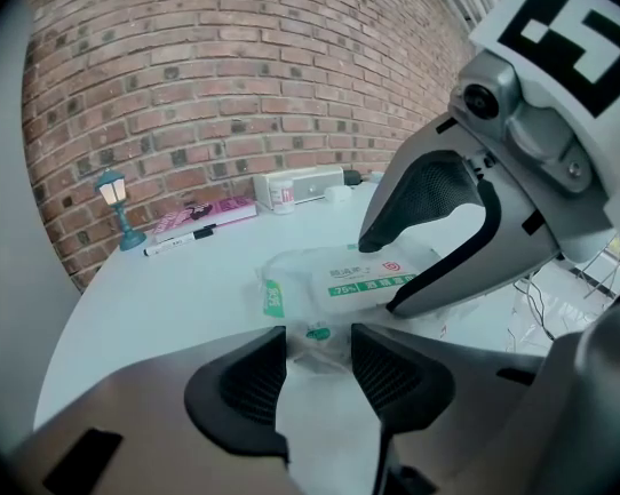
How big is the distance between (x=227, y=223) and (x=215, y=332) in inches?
10.77

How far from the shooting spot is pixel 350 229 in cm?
30.9

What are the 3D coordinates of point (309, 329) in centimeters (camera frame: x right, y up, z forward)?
(-0.1, -5.6, 11.0)

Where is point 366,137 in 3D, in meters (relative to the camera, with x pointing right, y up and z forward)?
(0.241, 0.478, 0.648)

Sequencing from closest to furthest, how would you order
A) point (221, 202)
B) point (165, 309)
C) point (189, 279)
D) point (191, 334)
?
point (191, 334) < point (165, 309) < point (189, 279) < point (221, 202)

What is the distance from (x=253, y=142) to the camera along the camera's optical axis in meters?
0.45

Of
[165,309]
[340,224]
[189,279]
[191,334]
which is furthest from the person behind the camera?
[340,224]

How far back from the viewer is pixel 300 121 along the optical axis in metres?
0.49

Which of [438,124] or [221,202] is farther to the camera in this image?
[221,202]

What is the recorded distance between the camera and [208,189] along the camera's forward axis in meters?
0.44

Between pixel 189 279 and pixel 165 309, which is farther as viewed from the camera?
pixel 189 279

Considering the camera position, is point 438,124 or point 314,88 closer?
point 438,124

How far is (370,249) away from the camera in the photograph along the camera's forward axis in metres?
0.14

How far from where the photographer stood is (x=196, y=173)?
407 mm

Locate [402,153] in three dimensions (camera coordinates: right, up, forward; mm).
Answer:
(63, 65, 100)

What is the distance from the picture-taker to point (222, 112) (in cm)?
37.0

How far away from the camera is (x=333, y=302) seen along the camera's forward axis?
4.67 inches

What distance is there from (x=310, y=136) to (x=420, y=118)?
81.2 cm

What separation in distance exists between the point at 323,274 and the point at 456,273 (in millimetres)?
101

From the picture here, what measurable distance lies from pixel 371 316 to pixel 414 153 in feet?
0.37

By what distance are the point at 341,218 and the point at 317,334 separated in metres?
0.28

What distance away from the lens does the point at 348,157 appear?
0.64m

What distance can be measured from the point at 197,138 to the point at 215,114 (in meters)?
0.08
